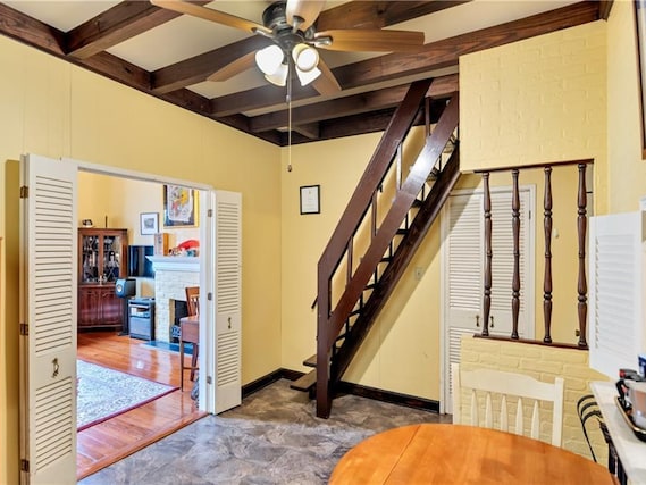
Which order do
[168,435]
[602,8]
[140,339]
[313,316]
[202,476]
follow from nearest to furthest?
[602,8], [202,476], [168,435], [313,316], [140,339]

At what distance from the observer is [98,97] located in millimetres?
2525

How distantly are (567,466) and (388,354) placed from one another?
2.46 meters

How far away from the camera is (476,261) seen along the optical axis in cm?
342

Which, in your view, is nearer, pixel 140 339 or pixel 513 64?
pixel 513 64

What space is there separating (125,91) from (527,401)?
3.54 metres

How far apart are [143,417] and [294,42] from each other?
11.1 feet

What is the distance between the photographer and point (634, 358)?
5.15 feet

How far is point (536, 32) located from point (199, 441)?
3.74 metres

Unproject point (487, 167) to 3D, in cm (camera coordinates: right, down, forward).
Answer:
(106, -48, 238)

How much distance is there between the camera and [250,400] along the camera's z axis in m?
3.75

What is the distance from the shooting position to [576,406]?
2.14 m

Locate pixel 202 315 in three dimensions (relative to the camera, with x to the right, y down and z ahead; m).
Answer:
(-1.15, 0.70, 3.43)

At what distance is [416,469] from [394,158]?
2315 mm

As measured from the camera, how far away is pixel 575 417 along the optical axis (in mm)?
2140

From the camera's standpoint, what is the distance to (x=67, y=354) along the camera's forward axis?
2.26m

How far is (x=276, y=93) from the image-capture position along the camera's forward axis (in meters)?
3.05

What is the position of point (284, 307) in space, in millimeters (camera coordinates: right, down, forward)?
(-475, 788, 4402)

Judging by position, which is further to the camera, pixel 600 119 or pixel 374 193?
pixel 374 193

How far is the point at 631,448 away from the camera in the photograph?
110cm

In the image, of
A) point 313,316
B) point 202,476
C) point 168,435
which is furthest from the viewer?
point 313,316

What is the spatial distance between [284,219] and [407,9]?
277 centimetres
